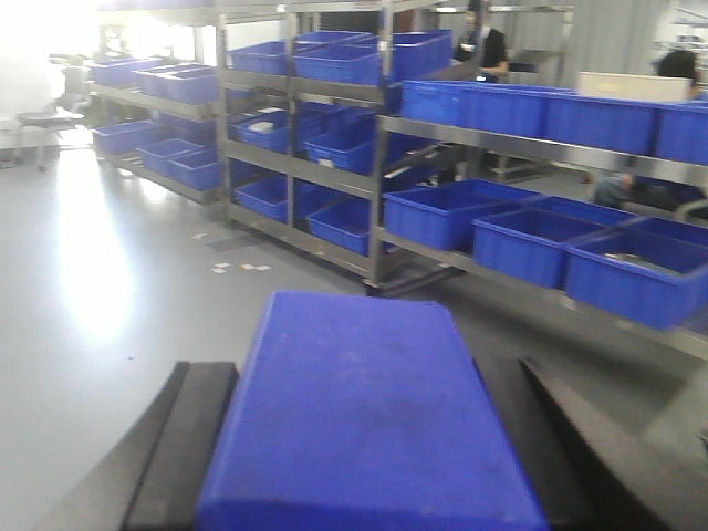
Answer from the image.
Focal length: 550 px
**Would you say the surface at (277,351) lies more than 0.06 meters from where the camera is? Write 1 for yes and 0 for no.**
1

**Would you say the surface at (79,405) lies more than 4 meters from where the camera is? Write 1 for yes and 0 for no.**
0

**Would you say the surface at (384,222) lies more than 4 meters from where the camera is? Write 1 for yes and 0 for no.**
0

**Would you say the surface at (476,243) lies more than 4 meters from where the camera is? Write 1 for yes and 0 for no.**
0

